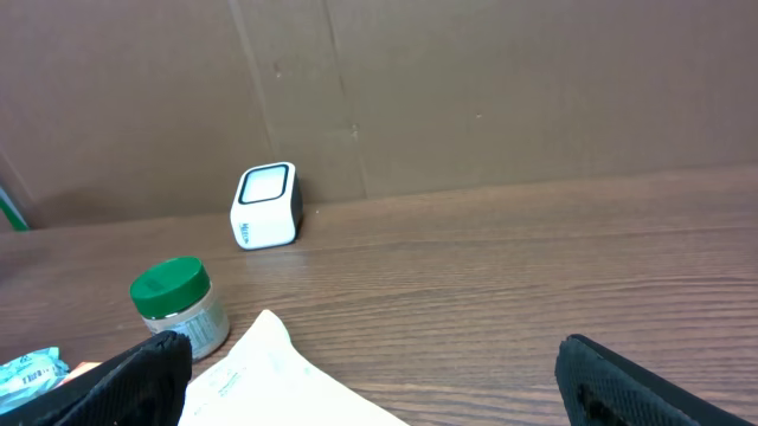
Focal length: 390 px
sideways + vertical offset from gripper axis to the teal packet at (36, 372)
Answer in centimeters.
left by 32.3 / down by 21.7
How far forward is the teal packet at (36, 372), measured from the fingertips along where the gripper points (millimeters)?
191
